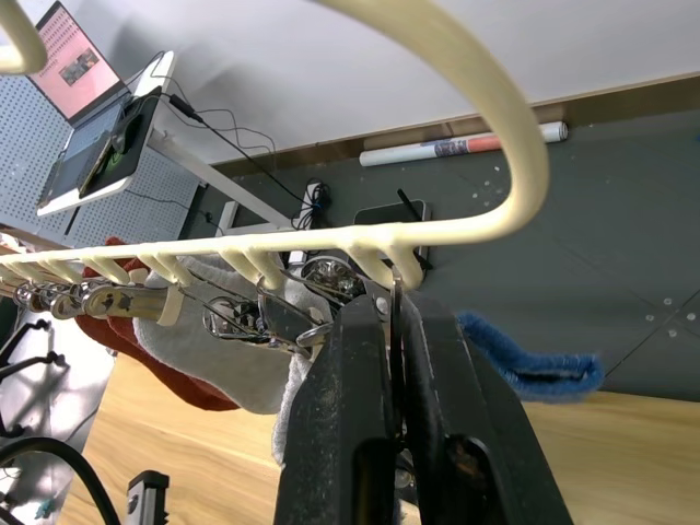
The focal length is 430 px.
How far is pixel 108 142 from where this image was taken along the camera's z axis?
1.044m

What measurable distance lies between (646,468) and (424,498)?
9.50 inches

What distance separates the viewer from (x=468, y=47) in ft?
0.223

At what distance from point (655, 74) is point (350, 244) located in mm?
1116

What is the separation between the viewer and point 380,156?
134.5 centimetres

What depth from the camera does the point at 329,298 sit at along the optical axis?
0.356 feet

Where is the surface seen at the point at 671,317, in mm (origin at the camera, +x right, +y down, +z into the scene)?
(619, 111, 815)

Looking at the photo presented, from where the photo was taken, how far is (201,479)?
43.2cm

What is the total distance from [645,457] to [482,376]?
0.783ft

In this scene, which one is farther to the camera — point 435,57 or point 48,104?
point 48,104

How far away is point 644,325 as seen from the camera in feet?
2.725

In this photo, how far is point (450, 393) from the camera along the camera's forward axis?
63 millimetres

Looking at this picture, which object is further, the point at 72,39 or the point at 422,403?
the point at 72,39

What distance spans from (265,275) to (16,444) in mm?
104

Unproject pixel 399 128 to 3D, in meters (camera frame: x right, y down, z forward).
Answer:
(0.145, -0.392, 1.268)

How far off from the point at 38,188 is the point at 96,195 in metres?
0.593

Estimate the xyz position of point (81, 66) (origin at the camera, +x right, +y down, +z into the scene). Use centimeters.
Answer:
(-72.4, -52.1, 112.7)

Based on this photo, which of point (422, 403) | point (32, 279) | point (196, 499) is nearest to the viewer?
point (422, 403)

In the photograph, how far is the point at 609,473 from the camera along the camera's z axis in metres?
0.243

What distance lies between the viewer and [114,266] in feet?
0.435

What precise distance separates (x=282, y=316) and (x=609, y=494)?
0.241 meters

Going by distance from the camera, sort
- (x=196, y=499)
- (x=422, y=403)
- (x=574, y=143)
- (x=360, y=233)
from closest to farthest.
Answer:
(x=422, y=403), (x=360, y=233), (x=196, y=499), (x=574, y=143)

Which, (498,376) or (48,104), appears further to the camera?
(48,104)
